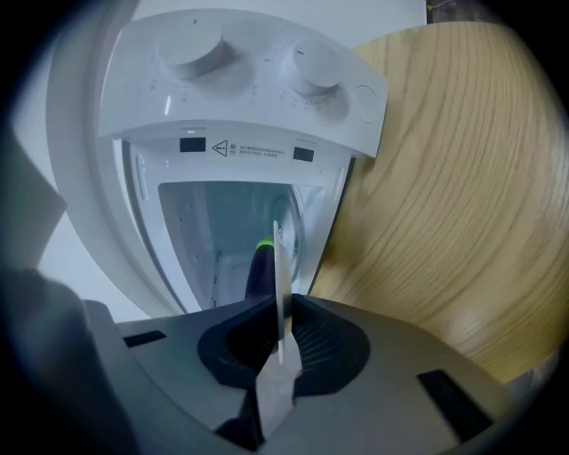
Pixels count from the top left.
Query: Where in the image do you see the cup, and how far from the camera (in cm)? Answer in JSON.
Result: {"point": null, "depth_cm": null}
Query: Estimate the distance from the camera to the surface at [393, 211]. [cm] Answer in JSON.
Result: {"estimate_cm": 12.5}
